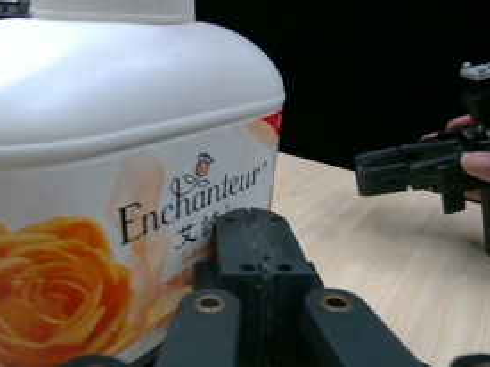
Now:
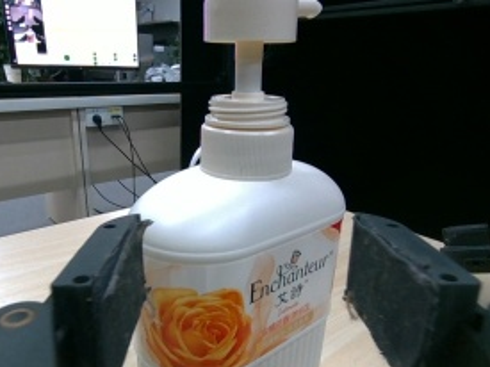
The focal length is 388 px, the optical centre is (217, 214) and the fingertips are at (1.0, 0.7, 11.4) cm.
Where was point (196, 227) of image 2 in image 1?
out of view
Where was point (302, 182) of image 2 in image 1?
[210, 38]
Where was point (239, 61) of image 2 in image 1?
out of view
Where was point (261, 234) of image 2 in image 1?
[129, 114]
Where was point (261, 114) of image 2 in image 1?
out of view
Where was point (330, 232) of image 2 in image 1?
[261, 130]
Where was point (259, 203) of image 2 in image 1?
[131, 60]
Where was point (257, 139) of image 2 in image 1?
out of view
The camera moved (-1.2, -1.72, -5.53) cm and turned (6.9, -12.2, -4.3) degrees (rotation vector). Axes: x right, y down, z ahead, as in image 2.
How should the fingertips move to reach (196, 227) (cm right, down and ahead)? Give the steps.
In image 1: out of view, so can't triangulate
Depth ≈ 12.6 cm
Right of the camera = (x − centre x) × depth / focal length = (196 − 217) × 12.6 / 388 = -0.7 cm
Down from the camera = (y − centre y) × depth / focal length = (227 − 214) × 12.6 / 388 = 0.4 cm
Offset = (right, down, depth) − fingertips = (-0.7, 0.4, 12.6) − (1.0, 0.7, 11.4) = (-1.7, -0.3, 1.2) cm
Between the fingers? maybe
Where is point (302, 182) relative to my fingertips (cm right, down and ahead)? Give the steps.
In image 1: (210, 38)
Lens distortion: small
Corrected for the turn = (210, 38) rotated by (-6.9, 12.2, 4.3) degrees = (303, 92)
Disparity in y = 92 − 182 = -90 px
Pixels from centre = 92 − 214 = -122 px
Depth = (focal length × move down − pixels from centre × move ahead) / disparity = (388 × (-1.72) − (-122) × (-5.53)) / (-90) = (-667.36 − 674.66) / (-90) = -1342.02 / (-90) = 14.9 cm
Right of the camera = (x − centre x) × depth / focal length = (302 − 217) × 14.9 / 388 = 3.3 cm
Down from the camera = (y − centre y) × depth / focal length = (182 − 214) × 14.9 / 388 = -1.2 cm
Offset = (right, down, depth) − fingertips = (3.3, -1.2, 14.9) − (1.0, 0.7, 11.4) = (2.3, -1.9, 3.5) cm
Between the fingers? no
